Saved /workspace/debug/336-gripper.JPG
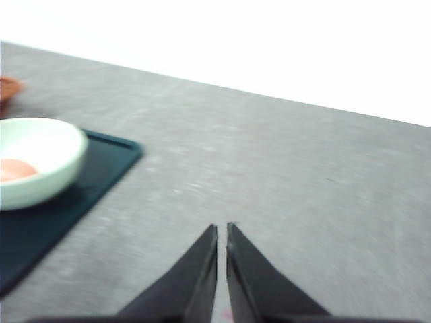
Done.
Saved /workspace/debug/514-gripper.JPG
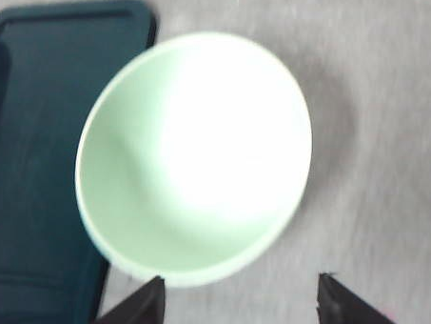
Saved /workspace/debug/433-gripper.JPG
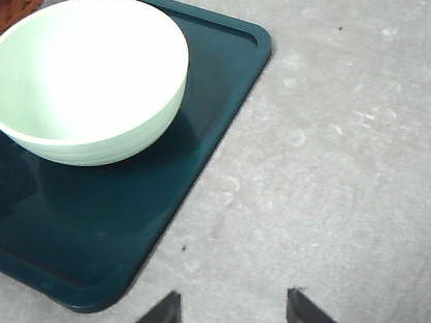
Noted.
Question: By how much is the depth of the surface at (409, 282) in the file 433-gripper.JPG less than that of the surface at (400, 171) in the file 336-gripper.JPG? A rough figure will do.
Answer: 214mm

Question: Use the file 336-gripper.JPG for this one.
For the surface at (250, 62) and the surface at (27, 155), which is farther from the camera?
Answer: the surface at (250, 62)

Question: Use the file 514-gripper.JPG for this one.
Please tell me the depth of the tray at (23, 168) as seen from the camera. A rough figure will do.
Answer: 333mm

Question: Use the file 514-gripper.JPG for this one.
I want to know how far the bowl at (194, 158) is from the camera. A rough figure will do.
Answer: 295mm

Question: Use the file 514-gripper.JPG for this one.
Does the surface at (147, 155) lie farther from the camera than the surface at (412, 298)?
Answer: yes

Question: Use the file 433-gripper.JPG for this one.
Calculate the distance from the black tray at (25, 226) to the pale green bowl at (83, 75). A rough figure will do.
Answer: 121mm

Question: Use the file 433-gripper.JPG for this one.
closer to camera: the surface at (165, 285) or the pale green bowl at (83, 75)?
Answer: the surface at (165, 285)

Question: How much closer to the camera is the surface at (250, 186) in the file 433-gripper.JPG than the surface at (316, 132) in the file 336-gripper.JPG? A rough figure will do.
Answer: 254mm

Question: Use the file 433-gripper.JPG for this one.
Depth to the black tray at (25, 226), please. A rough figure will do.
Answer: 308mm

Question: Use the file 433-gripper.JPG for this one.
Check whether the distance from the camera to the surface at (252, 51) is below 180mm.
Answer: no

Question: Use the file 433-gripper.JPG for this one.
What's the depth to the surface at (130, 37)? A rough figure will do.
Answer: 352mm

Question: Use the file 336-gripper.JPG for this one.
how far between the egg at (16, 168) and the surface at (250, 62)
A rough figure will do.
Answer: 509mm

